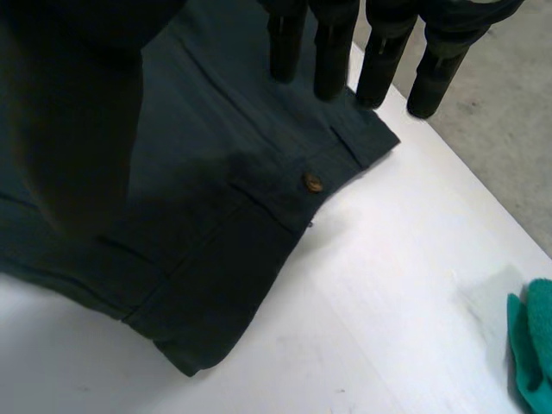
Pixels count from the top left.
From where the picture was taken, the surface at (x=407, y=398) is about 8.3 inches away.
In this image, the depth of the surface at (x=203, y=133) is roughly 9.1 inches.
The surface at (x=529, y=50) appears at a camera distance of 21.4 inches.
Seen from the camera, the surface at (x=222, y=387) lies at a depth of 6.1 inches.
The estimated depth of the surface at (x=157, y=291) from the camera is 6.2 inches.
From where the picture was taken, the surface at (x=321, y=281) is about 9.0 inches away.
The depth of the surface at (x=92, y=246) is 6.1 inches.
